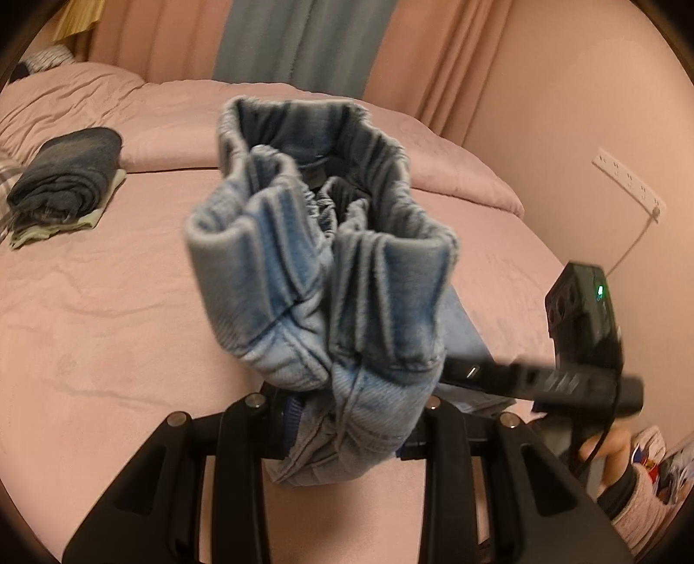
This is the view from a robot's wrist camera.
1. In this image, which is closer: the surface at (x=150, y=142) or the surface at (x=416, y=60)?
The surface at (x=150, y=142).
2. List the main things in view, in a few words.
Bed, pink bedding, denim garment, folded dark clothes, curtains, wall sockets, grippers, a hand
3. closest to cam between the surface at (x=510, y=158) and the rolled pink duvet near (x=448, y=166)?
The rolled pink duvet near (x=448, y=166).
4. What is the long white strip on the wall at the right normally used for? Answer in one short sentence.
It is used to plug in electrical devices to give them power.
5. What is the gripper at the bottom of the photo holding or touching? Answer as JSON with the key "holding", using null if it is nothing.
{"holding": "blue denim garment"}
